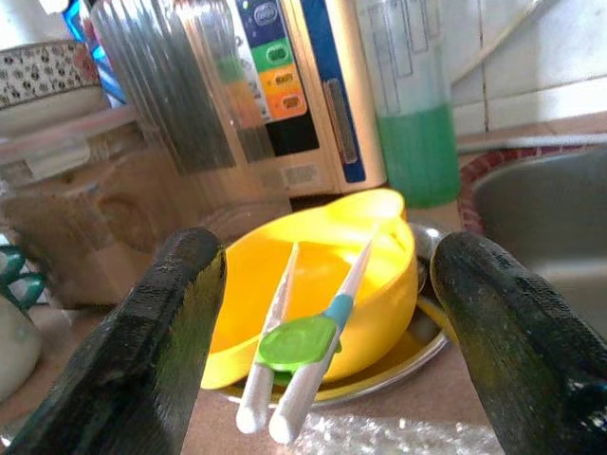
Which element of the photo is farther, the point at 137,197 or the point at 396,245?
the point at 137,197

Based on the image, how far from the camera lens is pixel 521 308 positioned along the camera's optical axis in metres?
0.068

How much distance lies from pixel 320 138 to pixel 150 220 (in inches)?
5.91

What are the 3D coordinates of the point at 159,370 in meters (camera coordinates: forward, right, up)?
(0.061, -0.024, -0.023)

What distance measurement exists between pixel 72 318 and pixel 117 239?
9.2 cm

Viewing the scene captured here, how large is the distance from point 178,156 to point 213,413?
0.641 feet

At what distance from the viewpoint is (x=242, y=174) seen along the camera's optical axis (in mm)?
328

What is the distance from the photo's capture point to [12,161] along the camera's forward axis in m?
0.247

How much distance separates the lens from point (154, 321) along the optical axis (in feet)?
0.210

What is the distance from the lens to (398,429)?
138mm

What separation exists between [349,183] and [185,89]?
0.499 ft

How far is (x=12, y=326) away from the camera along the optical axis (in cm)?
24.0

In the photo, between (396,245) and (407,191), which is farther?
(407,191)

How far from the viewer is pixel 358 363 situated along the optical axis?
153 mm

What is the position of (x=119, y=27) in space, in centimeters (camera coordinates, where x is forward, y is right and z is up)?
(24.9, -12.4, 13.3)

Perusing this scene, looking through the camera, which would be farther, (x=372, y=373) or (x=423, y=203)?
(x=423, y=203)

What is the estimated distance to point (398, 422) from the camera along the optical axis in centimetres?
14.0
